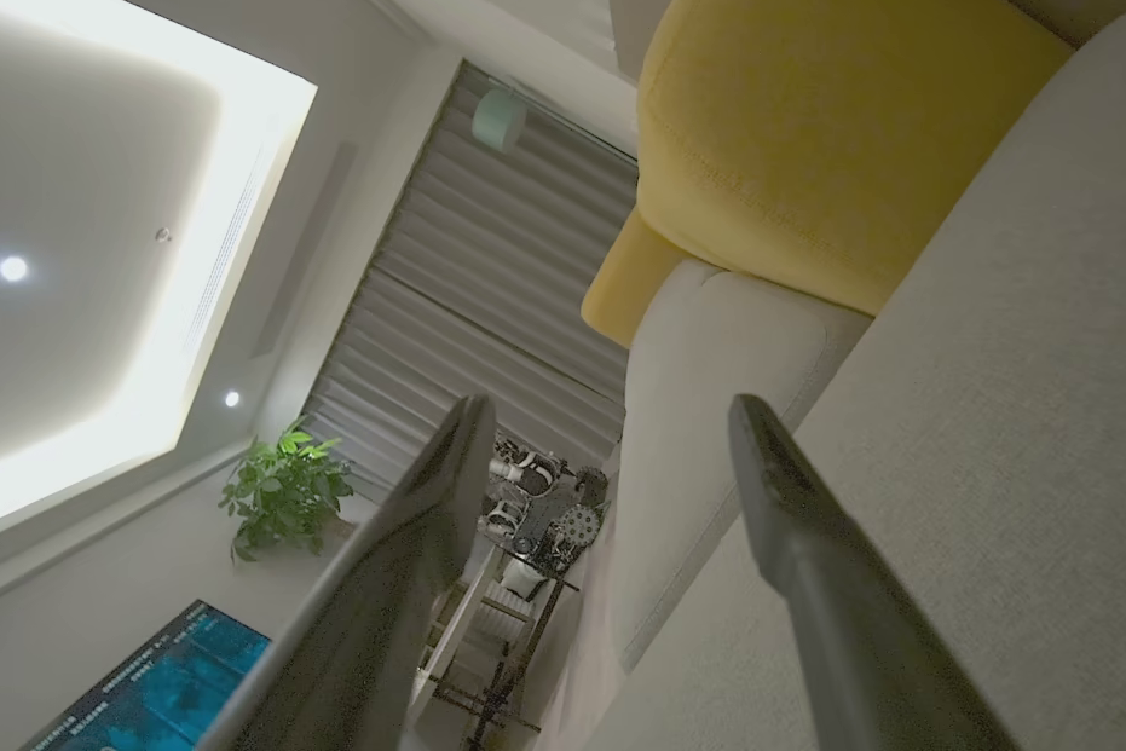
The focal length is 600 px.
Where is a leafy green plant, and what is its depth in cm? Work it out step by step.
Pixel: (284, 489)
Edge pixels: (227, 510), (345, 476)
Span in pixels = √((345 − 227)² + (510 − 476)²) = 123 px
True span ≈ 68.1 cm
Depth = focal length × true span / span in pixels = 600 × 68.1 / 123 = 332.2 cm
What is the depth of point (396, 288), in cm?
396.7
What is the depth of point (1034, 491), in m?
0.25
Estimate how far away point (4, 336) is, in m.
2.24
